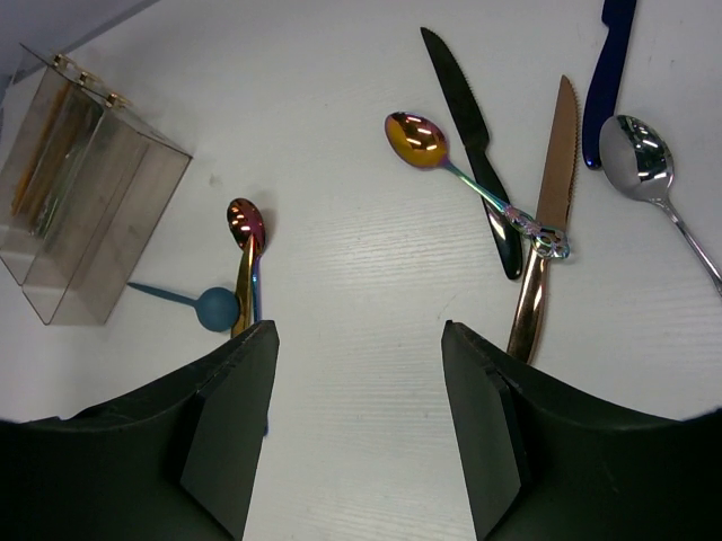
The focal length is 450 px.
Scanning the image from left to right, would you reach the black knife located at column 602, row 102 after or before the gripper? Answer: After.
Suppose the image is mirrored across its vertical midline. Is the black knife located at column 602, row 102 then right or left of centre? Answer: Left.
